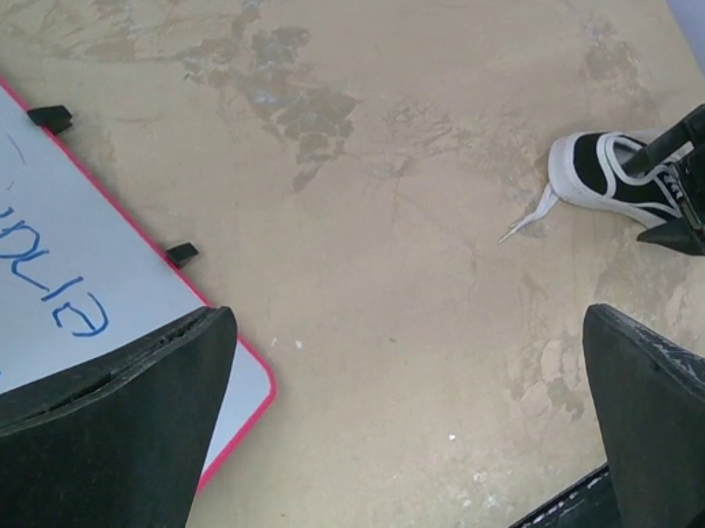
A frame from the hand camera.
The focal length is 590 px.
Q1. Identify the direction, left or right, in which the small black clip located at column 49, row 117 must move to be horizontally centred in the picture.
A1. right

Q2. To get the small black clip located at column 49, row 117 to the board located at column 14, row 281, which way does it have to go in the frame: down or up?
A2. down

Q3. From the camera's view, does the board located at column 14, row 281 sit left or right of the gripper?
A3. left

